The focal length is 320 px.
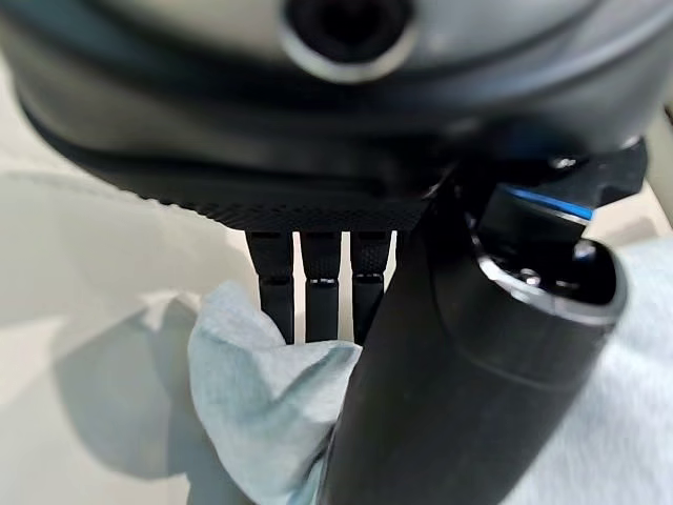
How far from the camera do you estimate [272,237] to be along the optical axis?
0.11m

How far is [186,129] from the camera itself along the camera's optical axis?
51 millimetres

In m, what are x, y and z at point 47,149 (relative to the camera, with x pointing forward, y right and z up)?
(0.119, -0.115, 0.043)

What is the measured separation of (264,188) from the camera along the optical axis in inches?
2.59

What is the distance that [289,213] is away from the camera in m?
0.08

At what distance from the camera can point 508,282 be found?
4.7 centimetres

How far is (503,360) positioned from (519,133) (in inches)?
1.38

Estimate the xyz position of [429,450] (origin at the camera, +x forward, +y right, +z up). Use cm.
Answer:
(6.5, 1.6, -3.8)

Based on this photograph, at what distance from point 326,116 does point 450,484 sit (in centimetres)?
7.6

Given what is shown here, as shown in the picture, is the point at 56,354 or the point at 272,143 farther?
the point at 56,354

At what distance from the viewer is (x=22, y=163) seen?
0.11 m

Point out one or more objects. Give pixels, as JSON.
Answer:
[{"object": "pale grey cushion", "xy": [264, 389]}]

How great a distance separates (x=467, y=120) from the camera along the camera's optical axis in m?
0.05

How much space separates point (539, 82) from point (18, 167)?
0.16 meters

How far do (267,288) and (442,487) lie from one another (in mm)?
86

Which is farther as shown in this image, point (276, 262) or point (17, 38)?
point (276, 262)

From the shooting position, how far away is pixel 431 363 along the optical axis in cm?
5.9

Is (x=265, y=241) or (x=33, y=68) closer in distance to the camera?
(x=33, y=68)
